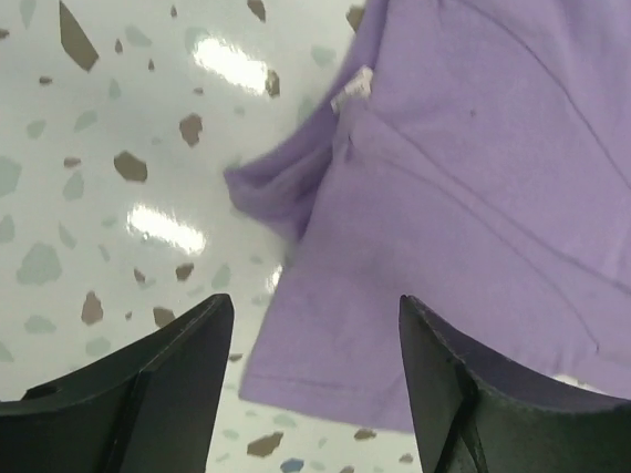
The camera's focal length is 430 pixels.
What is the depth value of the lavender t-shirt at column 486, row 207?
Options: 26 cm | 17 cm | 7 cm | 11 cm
26 cm
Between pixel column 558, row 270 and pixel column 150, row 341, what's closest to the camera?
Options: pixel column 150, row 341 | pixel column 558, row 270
pixel column 150, row 341
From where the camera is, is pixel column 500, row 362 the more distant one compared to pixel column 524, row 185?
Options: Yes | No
No
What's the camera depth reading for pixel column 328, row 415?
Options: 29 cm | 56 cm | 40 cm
29 cm
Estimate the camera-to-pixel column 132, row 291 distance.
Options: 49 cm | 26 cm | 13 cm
26 cm
